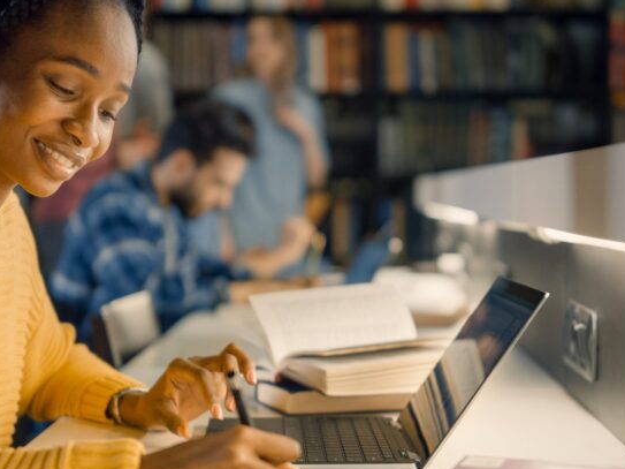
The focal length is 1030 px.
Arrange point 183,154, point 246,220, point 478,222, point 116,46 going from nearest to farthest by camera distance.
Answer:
1. point 116,46
2. point 478,222
3. point 183,154
4. point 246,220

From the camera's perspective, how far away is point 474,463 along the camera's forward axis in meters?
0.86

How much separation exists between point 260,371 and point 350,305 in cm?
20

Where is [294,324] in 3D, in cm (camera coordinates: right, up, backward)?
(-3, -14, -158)

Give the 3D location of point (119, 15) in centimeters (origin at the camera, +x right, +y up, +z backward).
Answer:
(-21, 24, -114)

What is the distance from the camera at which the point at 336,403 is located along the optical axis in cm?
131

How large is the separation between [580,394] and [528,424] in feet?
0.51

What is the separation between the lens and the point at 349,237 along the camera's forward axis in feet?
15.3

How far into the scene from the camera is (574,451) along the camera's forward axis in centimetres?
113

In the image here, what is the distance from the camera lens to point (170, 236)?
322 cm

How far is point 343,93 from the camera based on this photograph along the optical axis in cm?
458

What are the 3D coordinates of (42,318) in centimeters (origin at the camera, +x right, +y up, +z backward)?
(-38, -12, -141)

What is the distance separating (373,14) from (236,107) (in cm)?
89

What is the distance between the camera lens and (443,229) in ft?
12.3

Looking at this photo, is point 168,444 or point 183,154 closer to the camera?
point 168,444

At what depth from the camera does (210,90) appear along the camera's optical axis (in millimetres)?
4551

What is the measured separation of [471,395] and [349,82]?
3.63 meters

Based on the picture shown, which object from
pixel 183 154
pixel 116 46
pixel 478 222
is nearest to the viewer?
pixel 116 46

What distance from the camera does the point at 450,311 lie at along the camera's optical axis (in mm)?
2132

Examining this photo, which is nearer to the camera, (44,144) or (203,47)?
(44,144)

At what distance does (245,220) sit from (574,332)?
3100 millimetres

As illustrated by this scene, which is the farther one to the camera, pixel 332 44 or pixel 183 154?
pixel 332 44

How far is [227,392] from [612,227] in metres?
0.46
